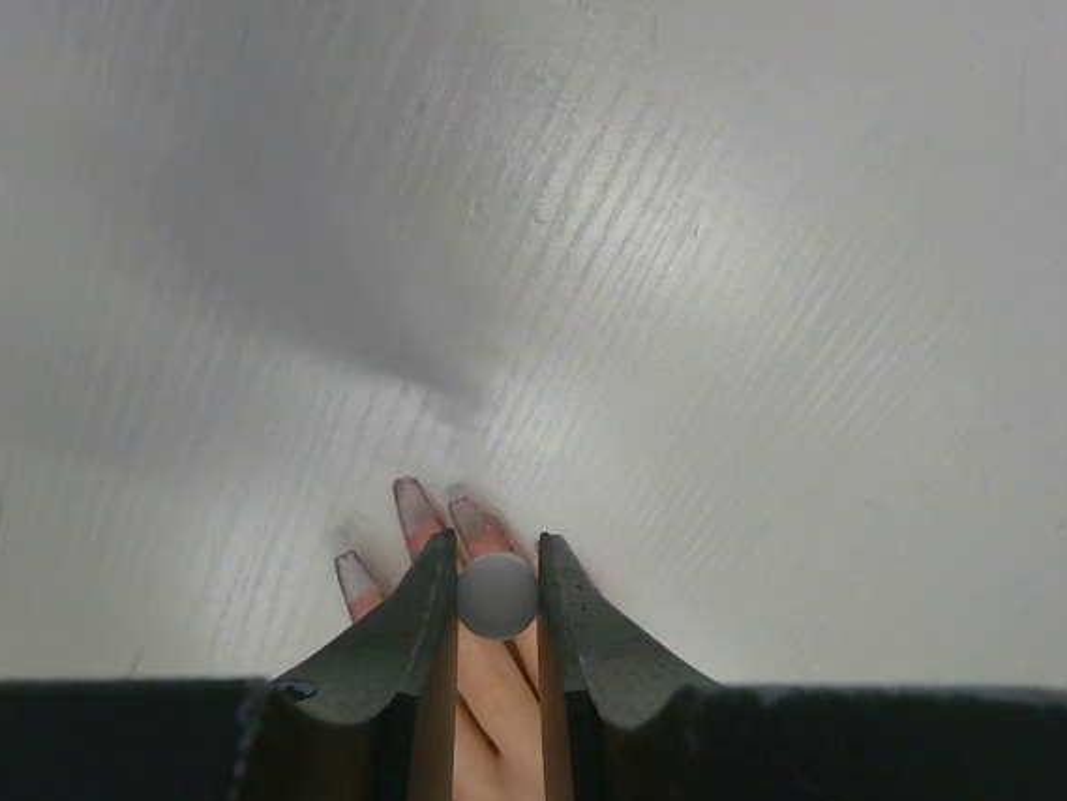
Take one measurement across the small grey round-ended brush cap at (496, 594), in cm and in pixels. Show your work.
Actual span: about 1.4 cm
Edge pixels: (496, 554), (496, 638)
Apparent span = 638 - 554 = 84 px
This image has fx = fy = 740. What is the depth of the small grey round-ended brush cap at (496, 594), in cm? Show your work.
Depth = focal length * actual span / apparent span = 740 * 1.4 / 84 = 12.3 cm
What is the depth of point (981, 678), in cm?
26.2
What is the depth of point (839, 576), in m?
0.23
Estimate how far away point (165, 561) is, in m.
0.19
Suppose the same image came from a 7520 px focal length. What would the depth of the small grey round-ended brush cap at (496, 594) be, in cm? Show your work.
Depth = focal length * actual span / apparent span = 7520 * 1.4 / 84 = 125.3 cm
